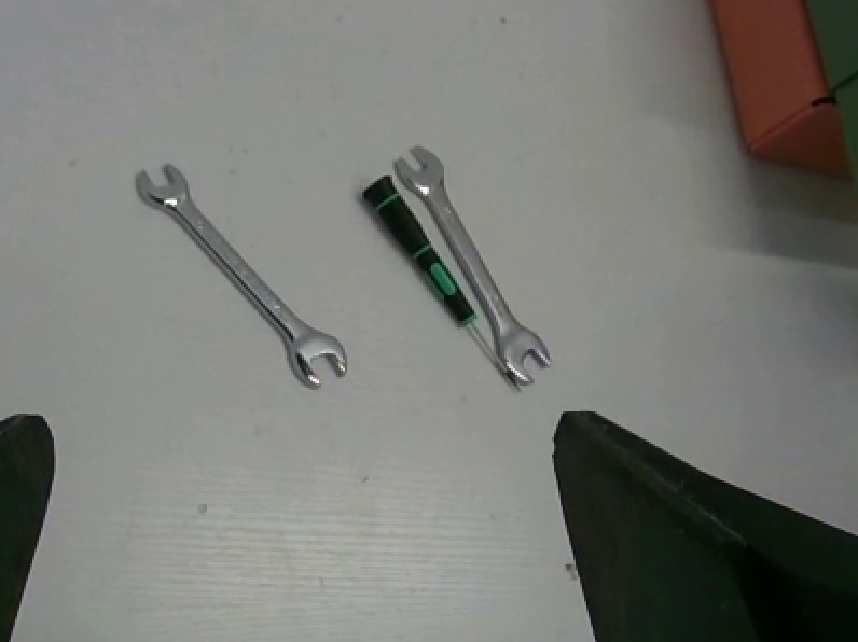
The gripper must shift which way to line up with the wrenches, left or right?
left
tcp to the wrenches along the approach axis, how far
I need it in millimetres.
202 millimeters
